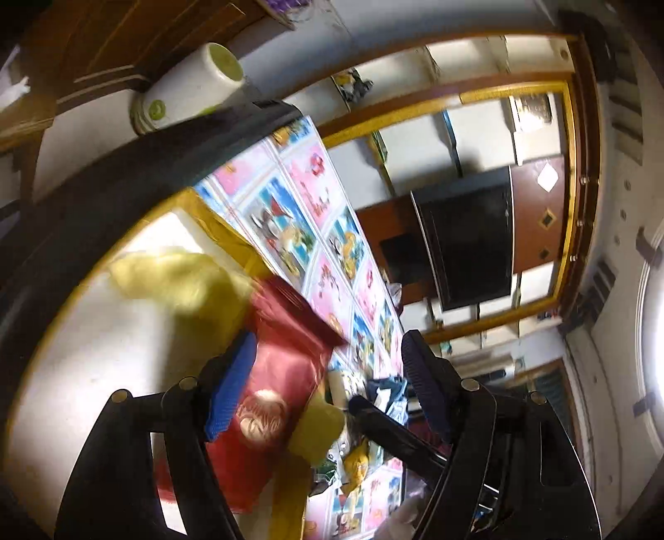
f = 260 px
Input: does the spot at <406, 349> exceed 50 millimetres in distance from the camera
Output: Yes
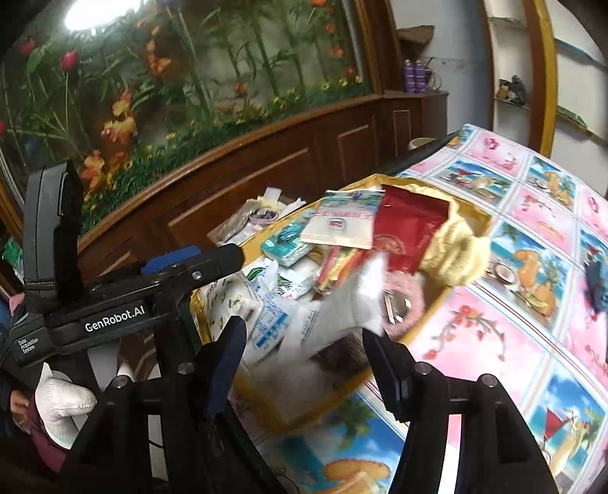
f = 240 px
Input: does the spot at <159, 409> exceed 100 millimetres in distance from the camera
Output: No
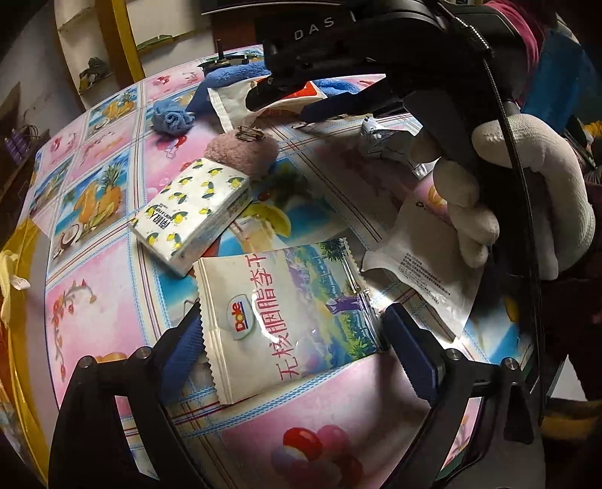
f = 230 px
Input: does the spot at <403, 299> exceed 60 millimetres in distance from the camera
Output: Yes
